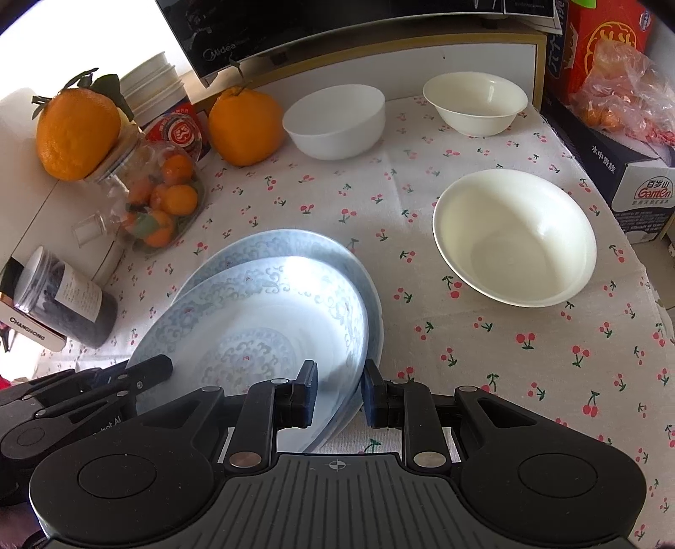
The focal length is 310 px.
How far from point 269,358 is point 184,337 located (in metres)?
0.069

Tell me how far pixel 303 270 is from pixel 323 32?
280 mm

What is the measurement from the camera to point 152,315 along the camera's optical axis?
279 mm

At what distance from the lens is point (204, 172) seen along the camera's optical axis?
14.59 inches

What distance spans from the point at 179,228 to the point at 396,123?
0.277 meters

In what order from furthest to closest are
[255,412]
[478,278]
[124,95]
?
[124,95], [478,278], [255,412]

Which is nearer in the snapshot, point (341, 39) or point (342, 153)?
point (342, 153)

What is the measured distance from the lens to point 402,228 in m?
0.252

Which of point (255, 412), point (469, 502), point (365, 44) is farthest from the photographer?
point (365, 44)

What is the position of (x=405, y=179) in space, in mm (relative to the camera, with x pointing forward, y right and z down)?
(277, 62, -105)

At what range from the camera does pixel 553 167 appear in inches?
9.41

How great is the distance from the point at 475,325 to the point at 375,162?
19.2cm

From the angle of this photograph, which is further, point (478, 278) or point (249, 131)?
point (249, 131)

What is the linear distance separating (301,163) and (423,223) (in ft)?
0.534

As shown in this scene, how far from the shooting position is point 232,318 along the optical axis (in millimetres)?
199

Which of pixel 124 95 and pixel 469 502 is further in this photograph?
pixel 124 95

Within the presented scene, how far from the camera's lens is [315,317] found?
177 mm

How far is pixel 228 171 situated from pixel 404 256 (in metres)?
0.254

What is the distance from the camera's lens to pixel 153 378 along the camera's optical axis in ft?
0.590

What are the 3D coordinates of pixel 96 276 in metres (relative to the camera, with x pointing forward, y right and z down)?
(0.309, -0.302, -0.019)

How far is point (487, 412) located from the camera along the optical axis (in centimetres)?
7.7

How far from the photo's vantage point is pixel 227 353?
0.614 ft

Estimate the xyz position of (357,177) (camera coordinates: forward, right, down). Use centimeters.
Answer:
(29.3, 1.9, -11.1)
